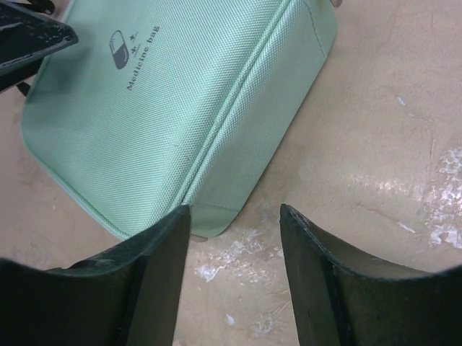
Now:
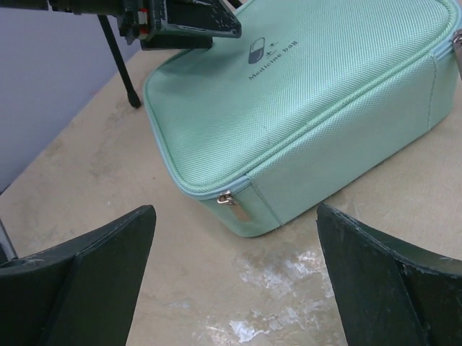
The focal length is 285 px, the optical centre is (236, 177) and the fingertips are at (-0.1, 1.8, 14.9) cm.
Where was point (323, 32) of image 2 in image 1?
[179, 6]
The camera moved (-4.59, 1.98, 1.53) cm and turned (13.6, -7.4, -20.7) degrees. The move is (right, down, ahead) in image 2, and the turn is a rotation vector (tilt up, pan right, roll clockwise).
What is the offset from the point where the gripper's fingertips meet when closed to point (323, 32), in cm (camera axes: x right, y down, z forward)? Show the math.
Same point in image 1: (179, 6)
Lens distortion: small
Corrected for the turn = (179, 6) rotated by (-13.6, 7.4, 20.7) degrees = (265, 86)
Disparity in x = 265 − 323 = -58 px
Pixels from centre = 265 − 236 = 29 px
Depth = (focal length × move right − pixels from centre × move ahead) / disparity = (285 × (-4.59) − 29 × 1.53) / (-58) = (-1308.15 − 44.37) / (-58) = -1352.52 / (-58) = 23.3 cm
Right of the camera = (x − centre x) × depth / focal length = (323 − 236) × 23.3 / 285 = 7.1 cm
Down from the camera = (y − centre y) × depth / focal length = (32 − 177) × 23.3 / 285 = -11.9 cm
Offset = (right, down, depth) − fingertips = (7.1, -11.9, 23.3) − (-0.1, 1.8, 14.9) = (7.2, -13.7, 8.4) cm
Between the fingers? no
